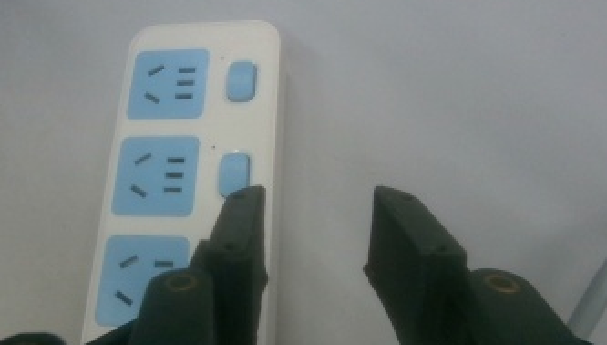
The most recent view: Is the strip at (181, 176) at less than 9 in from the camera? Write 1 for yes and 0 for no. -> 1
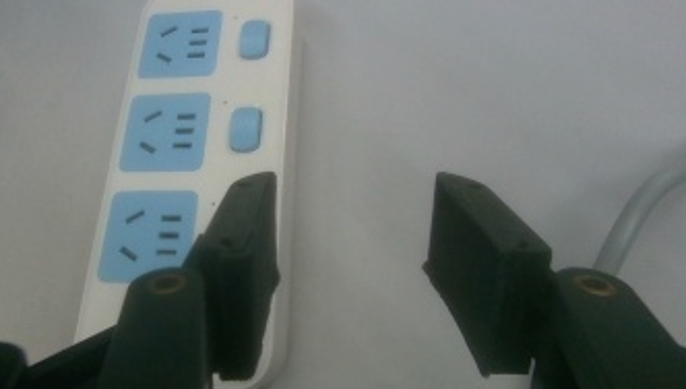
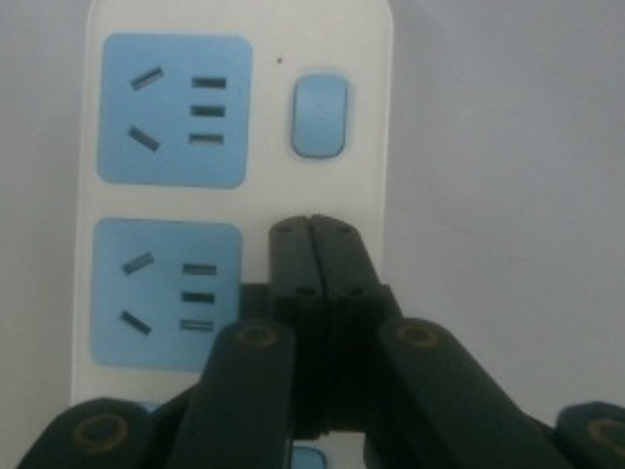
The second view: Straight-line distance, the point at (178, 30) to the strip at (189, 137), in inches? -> Best guess: 2.1 in.
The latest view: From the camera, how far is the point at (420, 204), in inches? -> That's 5.4 in.
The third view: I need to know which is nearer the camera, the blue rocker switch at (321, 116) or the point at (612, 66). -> That's the blue rocker switch at (321, 116).
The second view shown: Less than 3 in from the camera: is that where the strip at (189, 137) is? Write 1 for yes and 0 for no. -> 0
